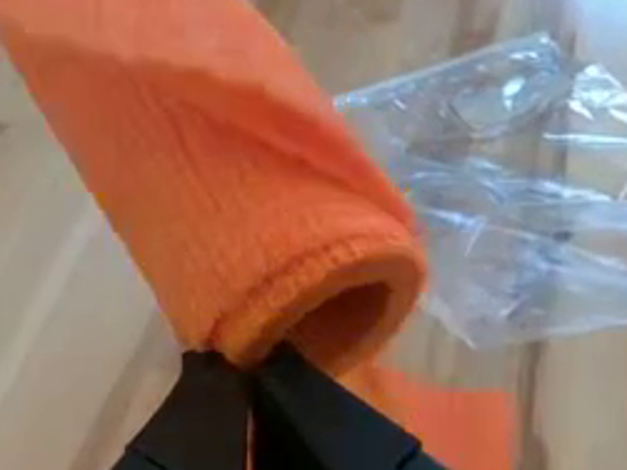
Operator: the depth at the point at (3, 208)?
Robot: Around 32.9 centimeters.
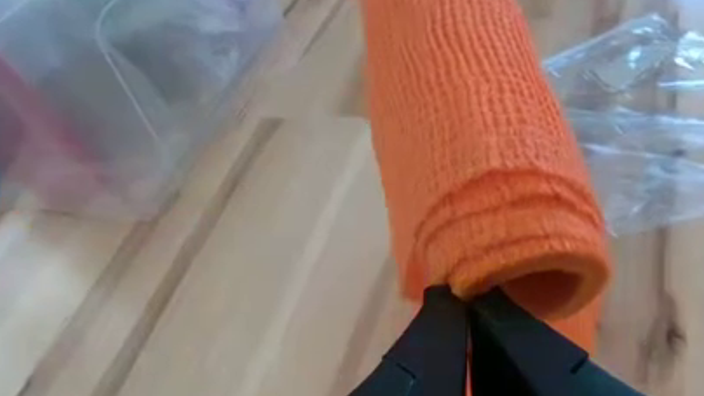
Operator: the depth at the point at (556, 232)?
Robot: Around 10.2 centimeters.
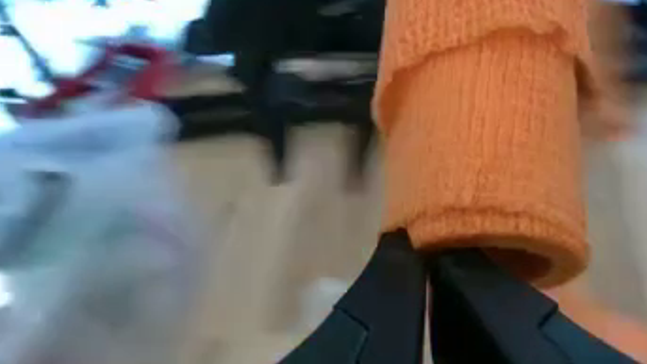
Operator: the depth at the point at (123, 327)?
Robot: Around 50.3 centimeters.
